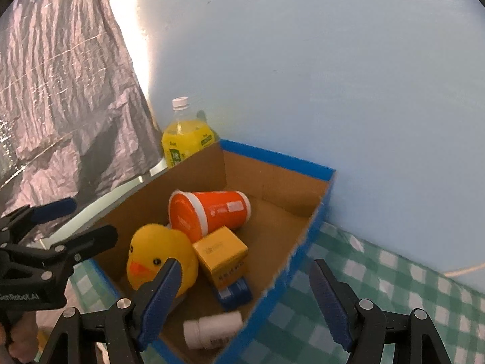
Q1. How much jaw opening does the yellow box at [221, 252] require? No need to be exact.
A1. Approximately 5 cm.

Q2. Is the yellow rubber duck at [154, 243] nearer the camera than the yellow box at [221, 252], or is it the reverse?
A2. The closer one is the yellow rubber duck.

Q3. If you stretched a string from the yellow rubber duck at [154, 243] straight to the yellow box at [221, 252], how long would it be? No need to be exact.
A3. 8 cm or so.

Q4. Who is nearer to the camera, the small white bottle at [210, 331] or the orange cup at [197, 214]?
A4. Closer: the small white bottle

